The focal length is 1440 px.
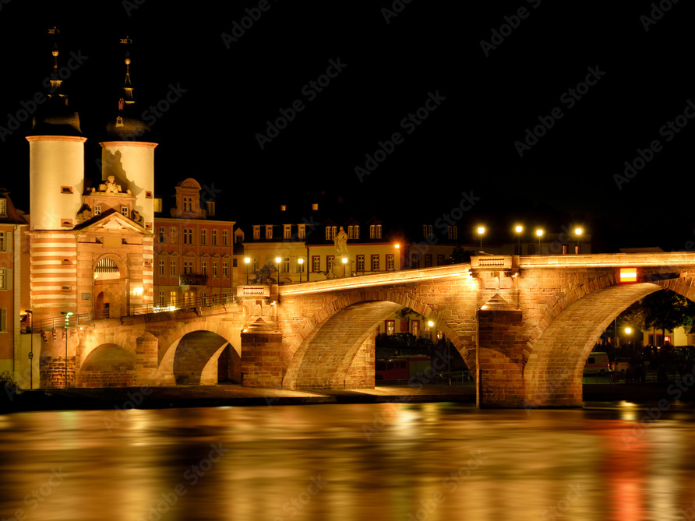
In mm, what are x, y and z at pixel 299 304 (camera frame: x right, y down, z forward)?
(-2320, 2113, 69623)

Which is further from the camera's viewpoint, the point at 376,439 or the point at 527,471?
the point at 376,439

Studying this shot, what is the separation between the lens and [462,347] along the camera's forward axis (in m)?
60.1

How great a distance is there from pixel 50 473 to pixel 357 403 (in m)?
29.1

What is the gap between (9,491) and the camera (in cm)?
3530

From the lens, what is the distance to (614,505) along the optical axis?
32.3 metres

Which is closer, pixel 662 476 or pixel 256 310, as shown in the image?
pixel 662 476

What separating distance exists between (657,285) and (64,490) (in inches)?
1052

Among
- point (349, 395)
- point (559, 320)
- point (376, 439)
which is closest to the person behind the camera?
point (376, 439)

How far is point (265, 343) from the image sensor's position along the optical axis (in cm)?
7025

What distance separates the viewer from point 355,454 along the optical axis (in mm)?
43407

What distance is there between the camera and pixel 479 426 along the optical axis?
51.4 meters

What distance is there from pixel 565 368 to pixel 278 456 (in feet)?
67.9

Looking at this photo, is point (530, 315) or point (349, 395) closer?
point (530, 315)

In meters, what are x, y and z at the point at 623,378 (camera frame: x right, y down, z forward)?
(15.35, 6.54, 79.95)

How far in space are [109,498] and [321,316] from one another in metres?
34.8

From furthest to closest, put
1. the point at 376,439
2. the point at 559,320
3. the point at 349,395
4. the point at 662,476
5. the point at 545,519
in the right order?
the point at 349,395 → the point at 559,320 → the point at 376,439 → the point at 662,476 → the point at 545,519

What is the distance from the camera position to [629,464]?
40165 mm

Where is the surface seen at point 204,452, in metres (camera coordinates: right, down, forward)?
(-4.36, 5.86, 43.81)

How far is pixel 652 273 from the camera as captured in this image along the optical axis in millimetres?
53419

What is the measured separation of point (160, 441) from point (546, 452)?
1267cm

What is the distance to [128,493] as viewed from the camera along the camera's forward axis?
34.6 m

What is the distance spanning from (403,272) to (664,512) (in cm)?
3168
